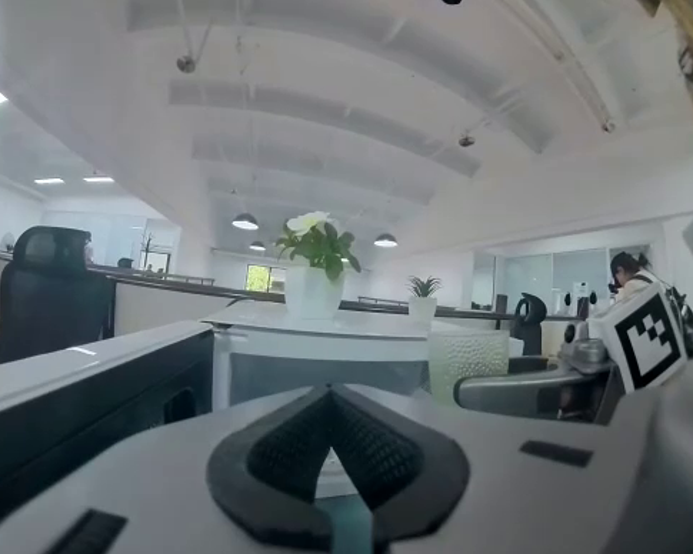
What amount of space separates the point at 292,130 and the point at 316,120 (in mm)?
460

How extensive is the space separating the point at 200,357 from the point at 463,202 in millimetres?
4934

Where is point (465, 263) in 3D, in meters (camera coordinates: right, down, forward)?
(2.533, -0.281, 4.347)

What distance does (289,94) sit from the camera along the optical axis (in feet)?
8.026

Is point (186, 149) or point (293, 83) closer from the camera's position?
point (293, 83)

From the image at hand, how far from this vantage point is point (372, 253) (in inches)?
236.71

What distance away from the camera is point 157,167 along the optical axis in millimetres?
2647

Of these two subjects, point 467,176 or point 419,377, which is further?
point 467,176

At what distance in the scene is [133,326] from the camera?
1.813ft

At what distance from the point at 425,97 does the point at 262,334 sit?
3444 mm

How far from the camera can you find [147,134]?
2.089 meters

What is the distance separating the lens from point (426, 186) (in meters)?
4.160

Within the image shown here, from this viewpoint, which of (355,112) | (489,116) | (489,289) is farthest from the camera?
(489,289)

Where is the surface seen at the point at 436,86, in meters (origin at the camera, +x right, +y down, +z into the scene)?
(1.192, -2.388, 2.100)

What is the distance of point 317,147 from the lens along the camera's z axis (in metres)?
3.428

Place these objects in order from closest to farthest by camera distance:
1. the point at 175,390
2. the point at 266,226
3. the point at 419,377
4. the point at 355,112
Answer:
the point at 175,390 → the point at 419,377 → the point at 355,112 → the point at 266,226

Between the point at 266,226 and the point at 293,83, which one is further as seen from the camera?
the point at 266,226

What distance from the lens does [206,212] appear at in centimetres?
464.9

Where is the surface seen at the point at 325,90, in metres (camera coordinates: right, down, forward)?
(-0.241, -2.566, 2.389)

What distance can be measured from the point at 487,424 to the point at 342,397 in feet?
0.205

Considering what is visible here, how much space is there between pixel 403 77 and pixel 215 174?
12.937 ft

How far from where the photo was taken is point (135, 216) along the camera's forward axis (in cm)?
336.3

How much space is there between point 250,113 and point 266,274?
418.3 cm
